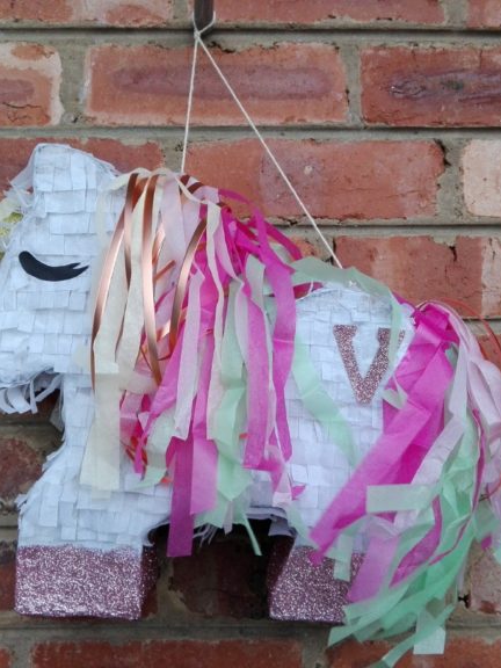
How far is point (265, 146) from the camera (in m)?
0.523
